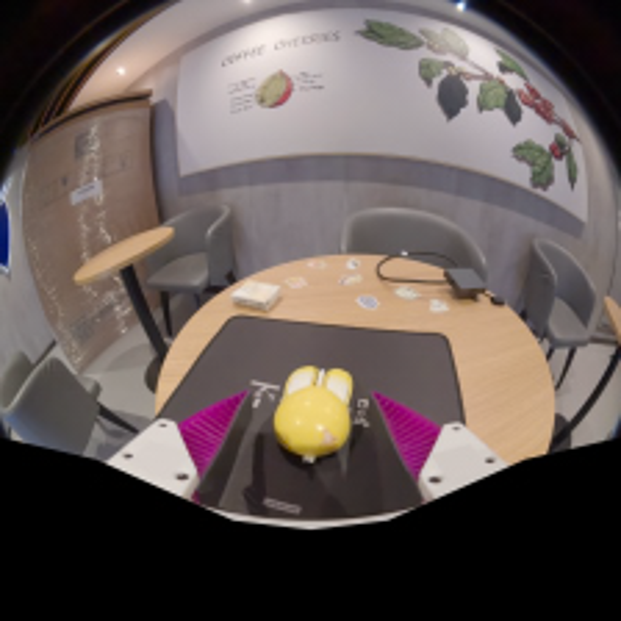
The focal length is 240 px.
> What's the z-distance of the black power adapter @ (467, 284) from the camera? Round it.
It's about 34 centimetres away.
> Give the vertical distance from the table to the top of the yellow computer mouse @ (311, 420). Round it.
It reaches 5 centimetres.
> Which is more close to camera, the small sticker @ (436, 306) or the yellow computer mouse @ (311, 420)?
The yellow computer mouse is nearer the lens.
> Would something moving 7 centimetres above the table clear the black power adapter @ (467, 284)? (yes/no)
yes
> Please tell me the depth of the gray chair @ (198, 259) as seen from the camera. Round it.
About 155 centimetres from the camera.
